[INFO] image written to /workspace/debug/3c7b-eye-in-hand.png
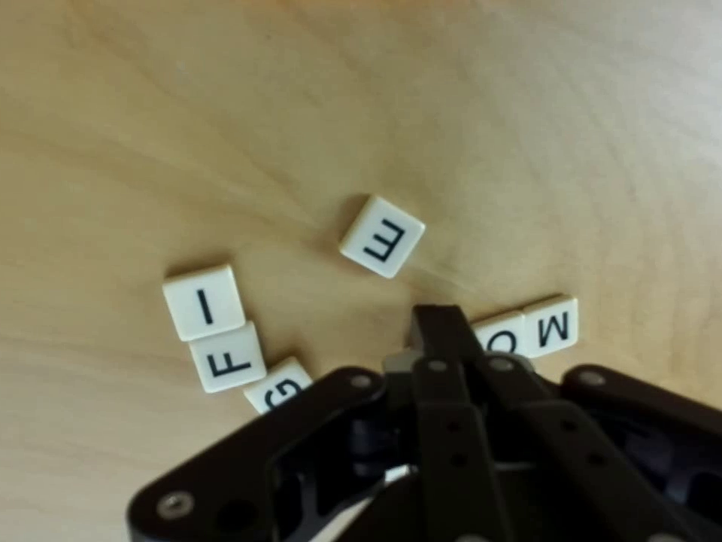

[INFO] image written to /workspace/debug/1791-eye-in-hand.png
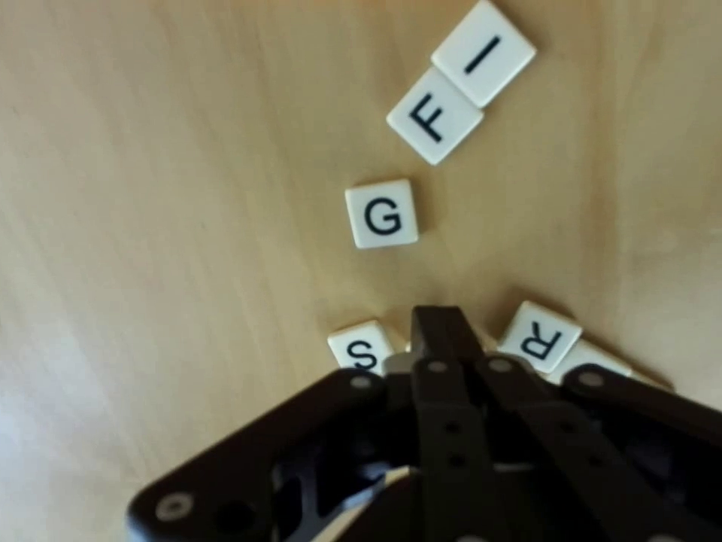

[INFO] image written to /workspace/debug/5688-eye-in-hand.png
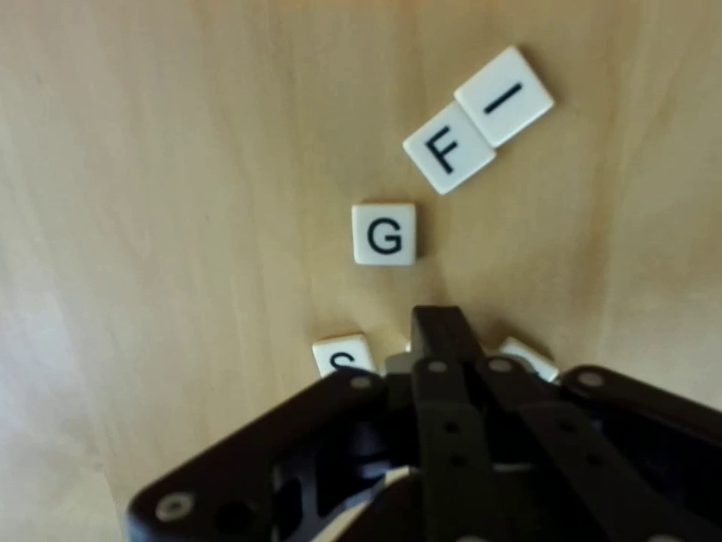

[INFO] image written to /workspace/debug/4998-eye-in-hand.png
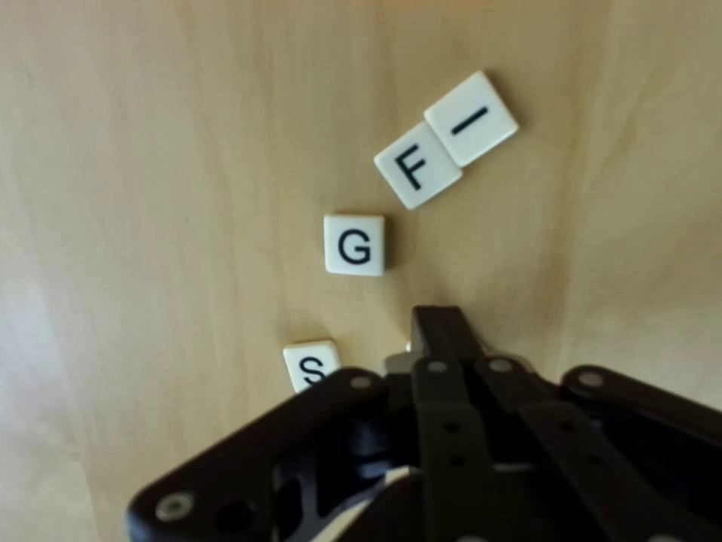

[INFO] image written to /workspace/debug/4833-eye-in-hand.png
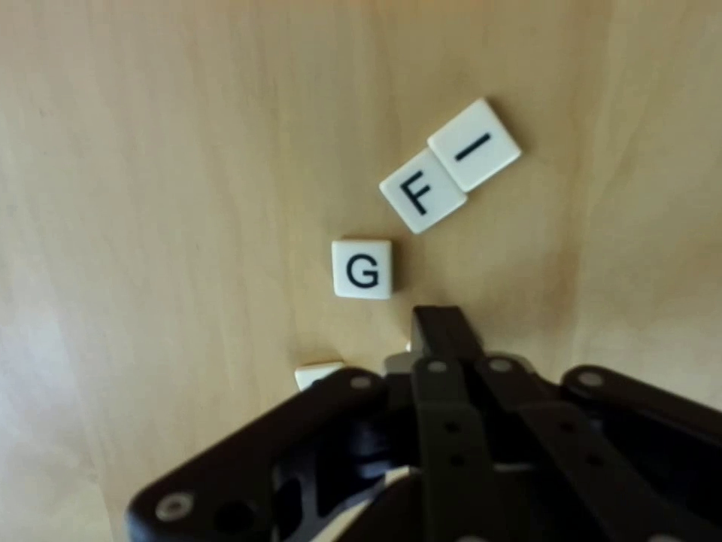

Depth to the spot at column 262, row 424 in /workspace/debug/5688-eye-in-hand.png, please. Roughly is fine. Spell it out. Four inches.
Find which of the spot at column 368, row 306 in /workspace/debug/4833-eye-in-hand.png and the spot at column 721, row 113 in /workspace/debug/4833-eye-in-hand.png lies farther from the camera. The spot at column 368, row 306 in /workspace/debug/4833-eye-in-hand.png.
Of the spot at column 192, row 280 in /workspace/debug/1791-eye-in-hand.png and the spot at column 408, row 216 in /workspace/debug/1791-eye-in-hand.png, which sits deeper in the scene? The spot at column 192, row 280 in /workspace/debug/1791-eye-in-hand.png.
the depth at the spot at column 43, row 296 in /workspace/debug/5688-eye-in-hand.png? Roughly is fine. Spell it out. Eight inches.
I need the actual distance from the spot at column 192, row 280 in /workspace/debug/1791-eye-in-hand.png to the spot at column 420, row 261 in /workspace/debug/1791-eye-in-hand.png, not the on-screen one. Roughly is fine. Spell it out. Three inches.
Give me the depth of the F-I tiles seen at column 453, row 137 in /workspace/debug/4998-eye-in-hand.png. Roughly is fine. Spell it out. Six inches.
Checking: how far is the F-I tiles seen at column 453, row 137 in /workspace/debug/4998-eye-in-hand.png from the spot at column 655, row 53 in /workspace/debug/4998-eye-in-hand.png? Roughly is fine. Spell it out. Two inches.
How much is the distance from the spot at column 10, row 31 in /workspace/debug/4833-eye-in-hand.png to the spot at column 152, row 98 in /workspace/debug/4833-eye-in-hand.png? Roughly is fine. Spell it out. Two inches.
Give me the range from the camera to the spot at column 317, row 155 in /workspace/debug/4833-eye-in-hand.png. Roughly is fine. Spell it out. Seven inches.
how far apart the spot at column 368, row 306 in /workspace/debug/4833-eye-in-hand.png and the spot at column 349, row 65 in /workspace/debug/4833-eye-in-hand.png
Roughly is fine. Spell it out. Three inches.
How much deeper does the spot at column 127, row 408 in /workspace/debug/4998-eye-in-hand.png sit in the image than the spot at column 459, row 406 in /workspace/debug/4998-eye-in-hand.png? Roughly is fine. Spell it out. Five inches.
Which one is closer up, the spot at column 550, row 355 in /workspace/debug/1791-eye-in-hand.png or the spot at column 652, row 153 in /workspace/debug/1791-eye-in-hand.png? The spot at column 652, row 153 in /workspace/debug/1791-eye-in-hand.png.
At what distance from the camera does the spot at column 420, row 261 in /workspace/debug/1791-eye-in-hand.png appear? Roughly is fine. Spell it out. Seven inches.
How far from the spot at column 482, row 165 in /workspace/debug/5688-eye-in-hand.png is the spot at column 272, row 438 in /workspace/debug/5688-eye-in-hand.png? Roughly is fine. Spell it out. Four inches.
